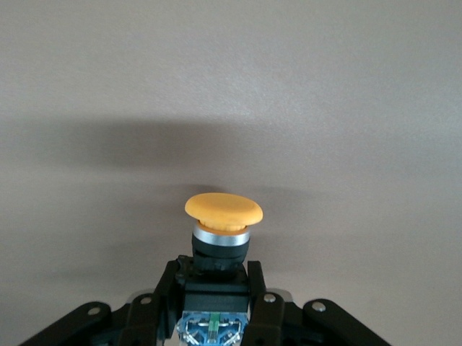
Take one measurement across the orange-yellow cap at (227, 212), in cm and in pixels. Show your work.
Physical size ≈ 3.9 cm
Edges: (186, 212), (262, 212)
Size in the image = 262 − 186 = 76 px
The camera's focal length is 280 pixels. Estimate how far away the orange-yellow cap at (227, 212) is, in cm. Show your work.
Depth = focal length × physical size ÷ size in the image = 280 × 3.9 ÷ 76 = 14.4 cm
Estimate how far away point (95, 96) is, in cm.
16.9
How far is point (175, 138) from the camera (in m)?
0.178
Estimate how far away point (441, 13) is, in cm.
18.0
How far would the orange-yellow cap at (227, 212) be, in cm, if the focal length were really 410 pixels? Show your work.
Depth = focal length × physical size ÷ size in the image = 410 × 3.9 ÷ 76 = 21.0 cm
